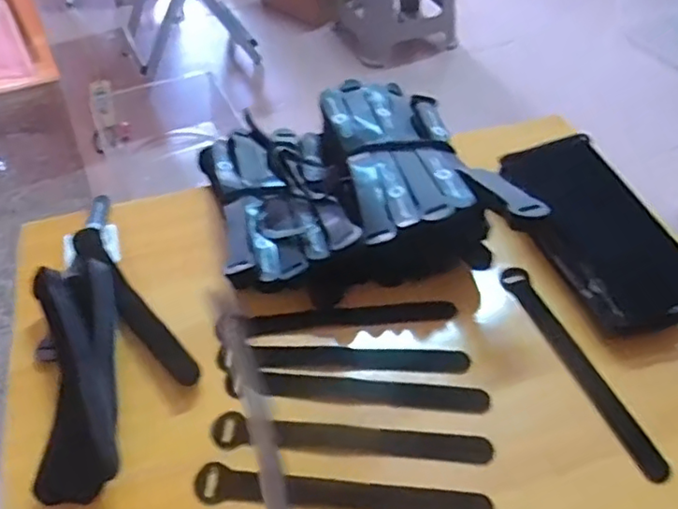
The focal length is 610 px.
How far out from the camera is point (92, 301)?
1.583ft

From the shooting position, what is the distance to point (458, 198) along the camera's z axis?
1.624ft

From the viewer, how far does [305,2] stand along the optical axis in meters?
1.892

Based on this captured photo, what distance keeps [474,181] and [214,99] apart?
45.76 inches

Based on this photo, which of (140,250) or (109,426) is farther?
(140,250)

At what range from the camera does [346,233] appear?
0.502 meters

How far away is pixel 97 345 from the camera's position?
0.462m

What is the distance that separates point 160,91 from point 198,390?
129.9 centimetres

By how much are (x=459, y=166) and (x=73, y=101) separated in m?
1.355

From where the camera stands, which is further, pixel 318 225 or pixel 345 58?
pixel 345 58

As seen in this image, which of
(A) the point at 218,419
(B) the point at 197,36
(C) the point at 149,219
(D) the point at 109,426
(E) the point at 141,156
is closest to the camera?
(D) the point at 109,426

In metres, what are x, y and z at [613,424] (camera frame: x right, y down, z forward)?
(0.196, 0.121, 0.447)

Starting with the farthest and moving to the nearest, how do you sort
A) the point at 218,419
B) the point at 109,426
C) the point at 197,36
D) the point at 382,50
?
the point at 197,36, the point at 382,50, the point at 218,419, the point at 109,426

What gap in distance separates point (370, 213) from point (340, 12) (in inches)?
59.50

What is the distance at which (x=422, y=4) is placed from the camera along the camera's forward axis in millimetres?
1844

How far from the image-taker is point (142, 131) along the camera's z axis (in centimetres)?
150.4

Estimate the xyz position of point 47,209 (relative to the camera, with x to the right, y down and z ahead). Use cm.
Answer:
(-66.9, -10.4, 136.5)

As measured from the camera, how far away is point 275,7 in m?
1.945

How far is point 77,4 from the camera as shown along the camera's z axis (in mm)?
1993

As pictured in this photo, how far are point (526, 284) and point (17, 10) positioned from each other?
1594mm

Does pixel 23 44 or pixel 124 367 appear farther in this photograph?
pixel 23 44

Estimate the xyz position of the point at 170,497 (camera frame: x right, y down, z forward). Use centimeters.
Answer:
(-11.3, 16.4, 40.5)

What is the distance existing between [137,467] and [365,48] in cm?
160.2
